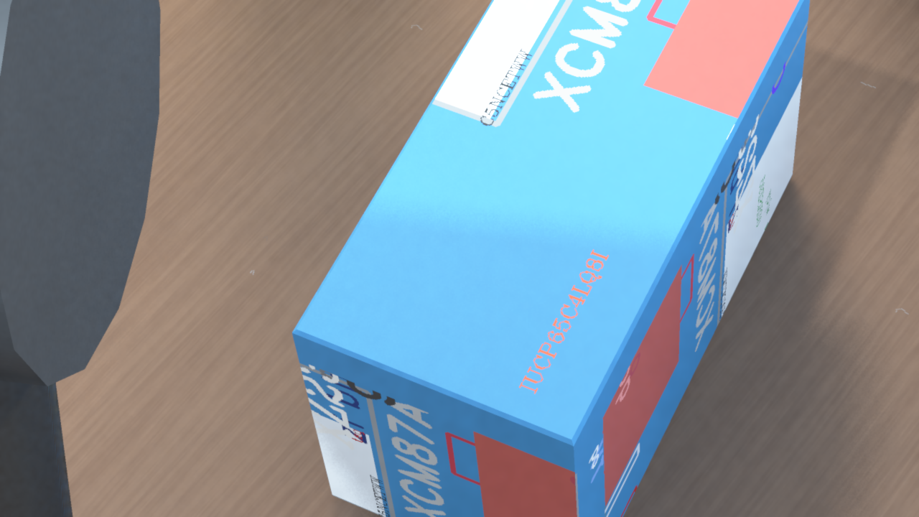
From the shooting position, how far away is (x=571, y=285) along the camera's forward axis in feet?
1.577

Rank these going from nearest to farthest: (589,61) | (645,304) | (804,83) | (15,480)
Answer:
(15,480) < (645,304) < (589,61) < (804,83)

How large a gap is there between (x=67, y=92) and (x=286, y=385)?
28.1 cm

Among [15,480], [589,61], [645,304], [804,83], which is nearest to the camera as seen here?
[15,480]

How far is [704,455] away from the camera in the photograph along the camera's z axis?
0.544m

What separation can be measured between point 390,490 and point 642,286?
85mm

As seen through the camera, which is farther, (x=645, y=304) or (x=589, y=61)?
(x=589, y=61)

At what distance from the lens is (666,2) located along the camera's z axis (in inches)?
20.43

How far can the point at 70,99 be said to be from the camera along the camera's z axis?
0.940 ft

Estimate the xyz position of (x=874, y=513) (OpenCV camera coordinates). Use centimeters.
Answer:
(9.6, 5.9, 53.3)

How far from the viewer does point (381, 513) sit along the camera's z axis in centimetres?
53.9

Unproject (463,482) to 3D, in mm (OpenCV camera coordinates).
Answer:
(1, 49, 502)

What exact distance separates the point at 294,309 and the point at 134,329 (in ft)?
0.131

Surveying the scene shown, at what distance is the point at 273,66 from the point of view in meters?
0.614

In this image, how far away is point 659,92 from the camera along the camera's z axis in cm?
50.6

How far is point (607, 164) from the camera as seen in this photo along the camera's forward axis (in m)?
0.497

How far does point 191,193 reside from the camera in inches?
23.38

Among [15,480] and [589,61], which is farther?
[589,61]

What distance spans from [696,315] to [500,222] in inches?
2.59

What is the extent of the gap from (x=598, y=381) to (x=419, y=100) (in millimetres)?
157

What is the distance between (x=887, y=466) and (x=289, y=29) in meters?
0.200

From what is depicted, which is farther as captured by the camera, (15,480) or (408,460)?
(408,460)

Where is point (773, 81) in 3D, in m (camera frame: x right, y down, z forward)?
(0.071, -0.040, 0.519)
